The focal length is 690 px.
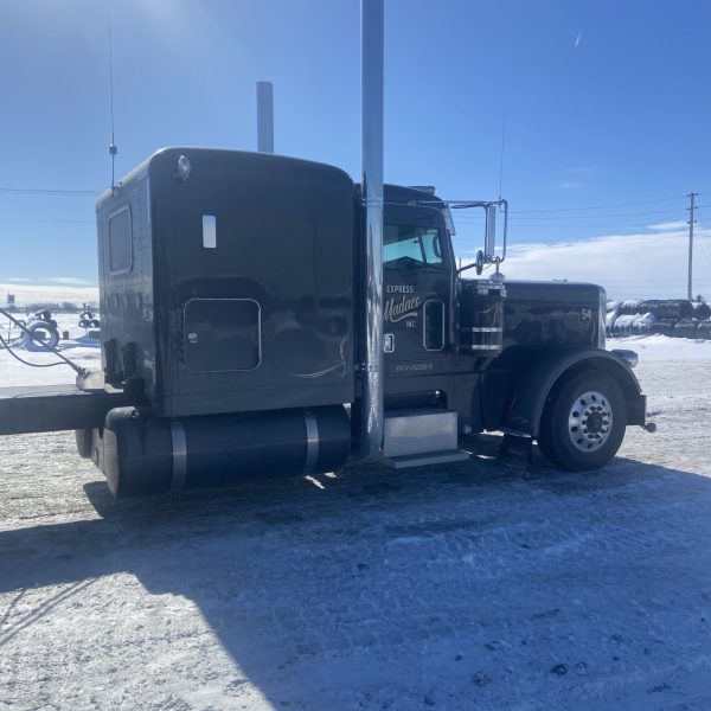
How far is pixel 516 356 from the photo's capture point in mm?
7062

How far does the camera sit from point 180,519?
210 inches

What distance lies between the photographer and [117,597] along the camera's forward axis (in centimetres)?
395

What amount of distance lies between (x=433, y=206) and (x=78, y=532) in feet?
13.2

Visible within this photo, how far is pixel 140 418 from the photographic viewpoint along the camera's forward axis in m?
5.05

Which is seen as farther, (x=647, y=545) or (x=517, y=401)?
(x=517, y=401)

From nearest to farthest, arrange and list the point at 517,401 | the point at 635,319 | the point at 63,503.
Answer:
the point at 63,503, the point at 517,401, the point at 635,319

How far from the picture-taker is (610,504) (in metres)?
5.80

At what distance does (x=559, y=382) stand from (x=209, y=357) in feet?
11.6

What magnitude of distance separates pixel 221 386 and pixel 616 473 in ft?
13.4

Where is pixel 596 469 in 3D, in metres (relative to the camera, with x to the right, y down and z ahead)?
(2.41, 1.14, 6.91)

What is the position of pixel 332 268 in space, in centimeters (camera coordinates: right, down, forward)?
(-19, -70, 555)

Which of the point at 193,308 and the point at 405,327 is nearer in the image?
the point at 193,308

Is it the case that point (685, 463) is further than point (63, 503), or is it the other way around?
point (685, 463)

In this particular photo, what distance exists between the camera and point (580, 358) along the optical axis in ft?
22.1

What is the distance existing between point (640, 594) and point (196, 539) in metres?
2.91

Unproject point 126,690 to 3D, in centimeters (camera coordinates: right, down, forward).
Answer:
(-100, 145, 301)

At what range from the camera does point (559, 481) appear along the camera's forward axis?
6535mm

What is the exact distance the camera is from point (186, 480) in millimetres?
5102

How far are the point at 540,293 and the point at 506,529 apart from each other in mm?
2951

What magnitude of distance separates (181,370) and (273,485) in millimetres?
1751

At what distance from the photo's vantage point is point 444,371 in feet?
21.6

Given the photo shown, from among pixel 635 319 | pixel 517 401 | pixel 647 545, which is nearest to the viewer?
pixel 647 545
